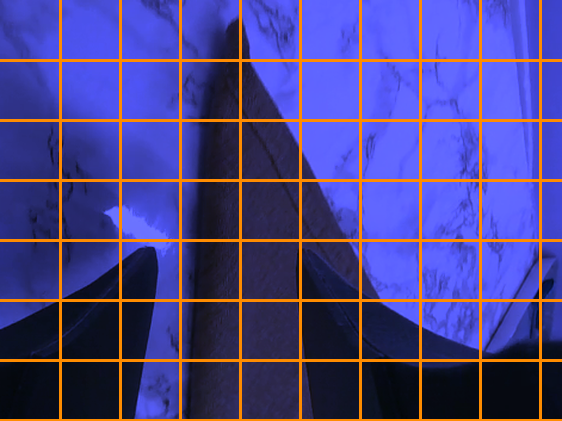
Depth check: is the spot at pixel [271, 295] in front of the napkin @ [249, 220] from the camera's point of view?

No

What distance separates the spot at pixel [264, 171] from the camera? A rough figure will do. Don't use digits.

Eighteen centimetres

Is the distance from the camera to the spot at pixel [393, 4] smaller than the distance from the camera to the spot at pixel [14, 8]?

No

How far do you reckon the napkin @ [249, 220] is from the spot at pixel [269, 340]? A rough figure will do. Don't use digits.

Eight centimetres

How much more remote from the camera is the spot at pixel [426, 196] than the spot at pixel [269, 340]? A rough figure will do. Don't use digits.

Nine centimetres

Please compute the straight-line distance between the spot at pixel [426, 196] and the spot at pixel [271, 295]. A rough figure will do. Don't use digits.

Fifteen centimetres

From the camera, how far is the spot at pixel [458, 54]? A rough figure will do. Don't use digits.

Twenty-nine centimetres

